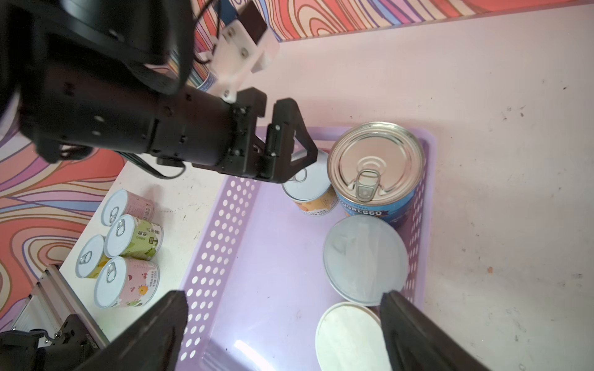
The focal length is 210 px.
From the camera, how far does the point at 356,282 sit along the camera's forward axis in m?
0.19

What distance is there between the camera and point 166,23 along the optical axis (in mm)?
113

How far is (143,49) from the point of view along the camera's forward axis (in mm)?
113

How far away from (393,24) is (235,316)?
59.4 cm

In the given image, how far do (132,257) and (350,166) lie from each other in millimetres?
420

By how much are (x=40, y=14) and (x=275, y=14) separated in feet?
1.82

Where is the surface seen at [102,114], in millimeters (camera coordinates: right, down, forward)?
(-110, -39, 124)

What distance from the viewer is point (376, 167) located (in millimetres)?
201

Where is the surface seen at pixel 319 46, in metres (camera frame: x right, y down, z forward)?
(0.077, -0.301, 0.484)

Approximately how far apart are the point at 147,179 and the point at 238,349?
0.44 metres

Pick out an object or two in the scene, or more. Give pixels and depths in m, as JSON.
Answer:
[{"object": "grey-lidded tin", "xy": [365, 260], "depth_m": 0.193}, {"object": "white-topped tin", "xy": [348, 334], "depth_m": 0.188}, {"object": "pull-tab tin", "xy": [308, 189], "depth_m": 0.273}, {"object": "blue-labelled can", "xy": [375, 166], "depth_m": 0.202}]

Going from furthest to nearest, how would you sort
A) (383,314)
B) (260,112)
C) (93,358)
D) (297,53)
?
(297,53) > (260,112) > (383,314) > (93,358)

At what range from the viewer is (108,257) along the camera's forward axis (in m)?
0.38

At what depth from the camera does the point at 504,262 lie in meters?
0.22

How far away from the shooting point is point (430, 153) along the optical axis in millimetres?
208

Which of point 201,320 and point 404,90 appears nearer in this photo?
point 201,320

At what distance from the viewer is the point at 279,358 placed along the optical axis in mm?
264
